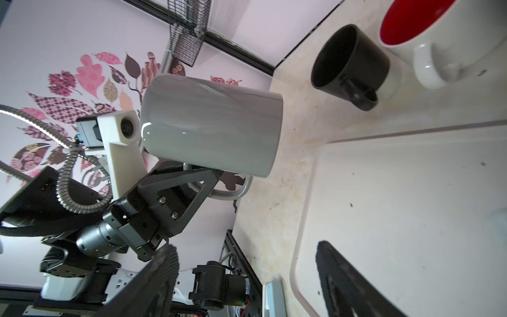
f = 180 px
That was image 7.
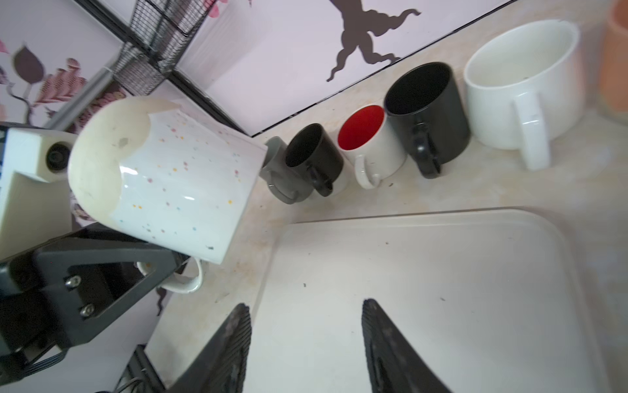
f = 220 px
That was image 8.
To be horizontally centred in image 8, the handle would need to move left.
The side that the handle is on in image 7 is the right.
